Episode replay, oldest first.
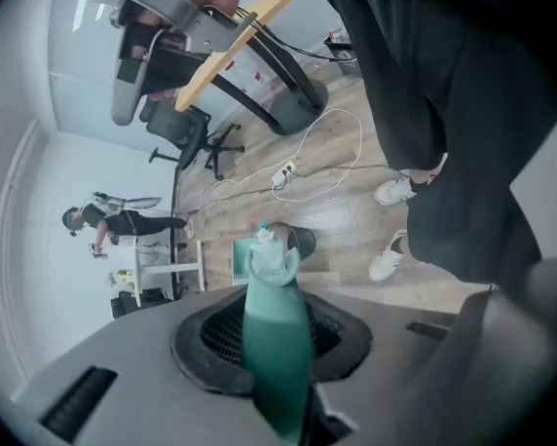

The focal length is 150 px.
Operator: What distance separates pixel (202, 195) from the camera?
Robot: 65.4 in
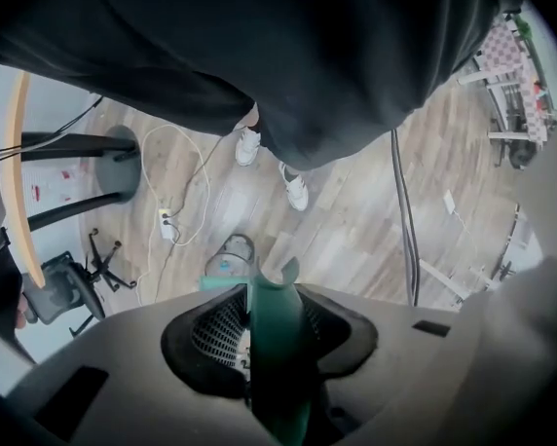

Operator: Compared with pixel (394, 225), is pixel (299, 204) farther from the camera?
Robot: No
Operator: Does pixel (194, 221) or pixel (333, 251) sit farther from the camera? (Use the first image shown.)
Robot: Pixel (194, 221)
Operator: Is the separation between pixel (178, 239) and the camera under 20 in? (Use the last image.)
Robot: No
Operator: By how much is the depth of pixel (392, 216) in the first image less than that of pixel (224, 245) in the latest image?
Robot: 7.8 in
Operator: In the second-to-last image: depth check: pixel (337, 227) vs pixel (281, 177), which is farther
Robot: Pixel (281, 177)
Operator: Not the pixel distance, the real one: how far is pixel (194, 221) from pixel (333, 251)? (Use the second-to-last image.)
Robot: 65.8 in
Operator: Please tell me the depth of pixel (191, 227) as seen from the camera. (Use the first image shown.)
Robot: 69.0 in
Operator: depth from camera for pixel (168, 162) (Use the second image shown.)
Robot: 27.2 in
